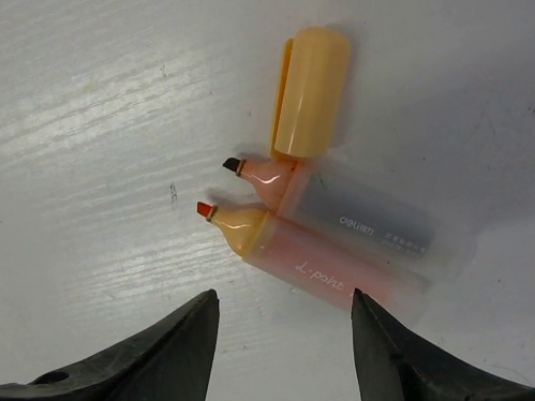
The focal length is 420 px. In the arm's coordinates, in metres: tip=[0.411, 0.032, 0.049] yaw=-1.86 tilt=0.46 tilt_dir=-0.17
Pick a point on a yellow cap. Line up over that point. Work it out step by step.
Yellow cap: at (314, 64)
Spot straight below the gripper: (289, 271)
Gap right in the image ≈ 0.010 m
Gap up in the image ≈ 0.077 m
Image right, in the arm's axes = (cos(yaw), sin(yaw)) = (cos(-1.86), sin(-1.86)) = (-0.285, -0.958)
Image up, in the arm's axes = (-sin(yaw), cos(yaw)) = (0.958, -0.285)
Move = gap right × image right + gap up × image up = 0.010 × (-0.285, -0.958) + 0.077 × (0.958, -0.285) = (0.071, -0.032) m
Goal = tip + move = (0.411, 0.032) + (0.071, -0.032) = (0.482, 0.000) m
Distance to move = √(0.071² + (-0.032)²) = 0.078 m
Lined up already (within 0.02 m)? 0.078 ≥ 0.02, so no
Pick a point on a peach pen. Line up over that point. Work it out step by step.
Peach pen: at (271, 243)
Spot straight below the gripper: (289, 271)
Gap right in the image ≈ -0.007 m
Gap up in the image ≈ 0.013 m
Image right, in the arm's axes = (cos(yaw), sin(yaw)) = (cos(-1.86), sin(-1.86)) = (-0.285, -0.958)
Image up, in the arm's axes = (-sin(yaw), cos(yaw)) = (0.958, -0.285)
Move = gap right × image right + gap up × image up = -0.007 × (-0.285, -0.958) + 0.013 × (0.958, -0.285) = (0.014, 0.003) m
Goal = tip + move = (0.411, 0.032) + (0.014, 0.003) = (0.425, 0.035) m
Distance to move = √(0.014² + 0.003²) = 0.014 m
Lined up already (within 0.02 m)? 0.014 < 0.02, so yes
